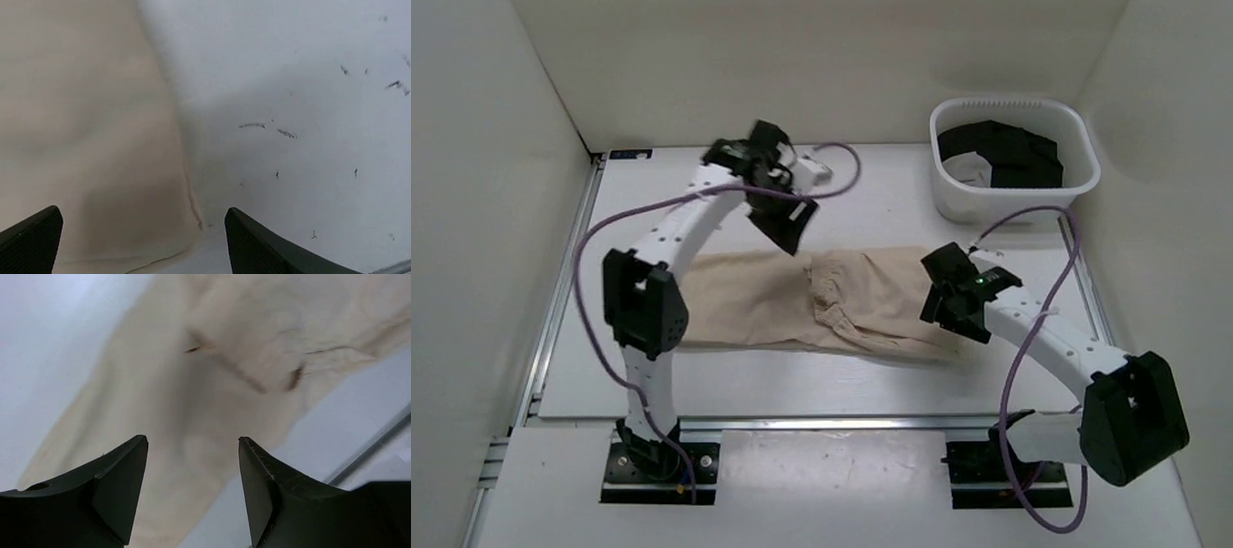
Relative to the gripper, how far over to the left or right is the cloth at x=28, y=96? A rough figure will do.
left: 67 mm
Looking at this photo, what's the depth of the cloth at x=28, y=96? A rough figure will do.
187 mm
